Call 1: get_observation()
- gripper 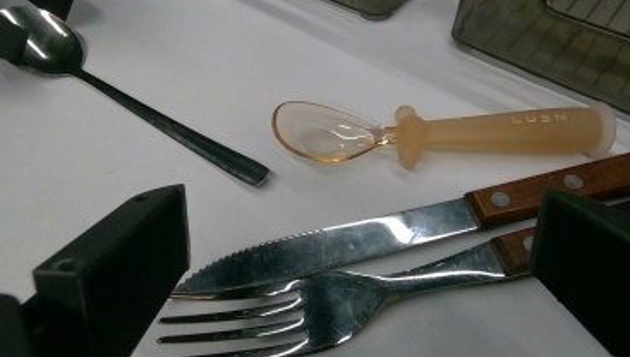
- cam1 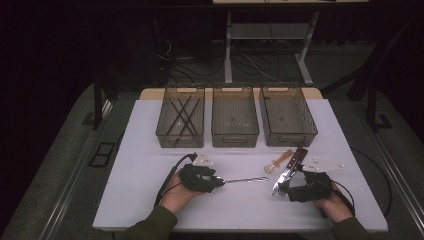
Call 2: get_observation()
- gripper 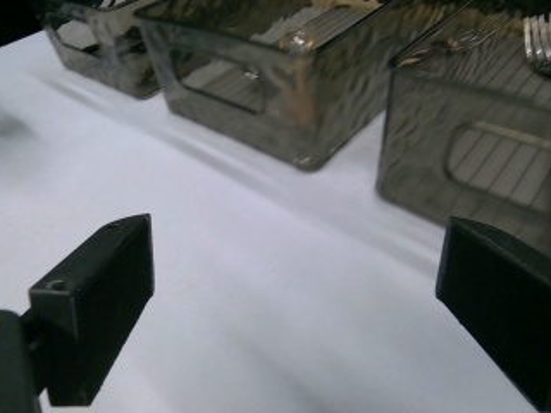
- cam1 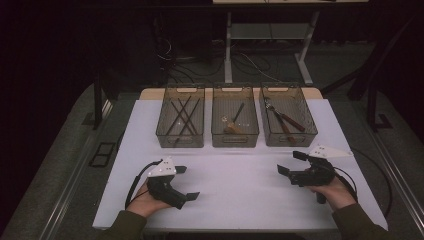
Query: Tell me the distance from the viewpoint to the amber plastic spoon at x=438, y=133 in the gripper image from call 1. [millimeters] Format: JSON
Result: {"value_mm": 147}
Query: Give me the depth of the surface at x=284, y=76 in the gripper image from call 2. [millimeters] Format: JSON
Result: {"value_mm": 193}
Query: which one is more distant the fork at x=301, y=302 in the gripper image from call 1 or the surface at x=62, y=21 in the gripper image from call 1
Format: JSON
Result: {"value": "surface at x=62, y=21 in the gripper image from call 1"}
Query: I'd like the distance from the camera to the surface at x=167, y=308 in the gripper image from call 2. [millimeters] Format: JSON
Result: {"value_mm": 176}
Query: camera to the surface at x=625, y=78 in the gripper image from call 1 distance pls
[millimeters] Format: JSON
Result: {"value_mm": 144}
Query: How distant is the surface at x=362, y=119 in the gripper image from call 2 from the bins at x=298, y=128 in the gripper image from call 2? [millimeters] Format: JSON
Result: {"value_mm": 59}
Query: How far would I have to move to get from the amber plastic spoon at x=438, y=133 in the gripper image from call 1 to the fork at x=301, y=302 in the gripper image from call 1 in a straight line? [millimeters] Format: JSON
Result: {"value_mm": 83}
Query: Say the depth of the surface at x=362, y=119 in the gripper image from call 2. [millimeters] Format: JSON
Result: {"value_mm": 250}
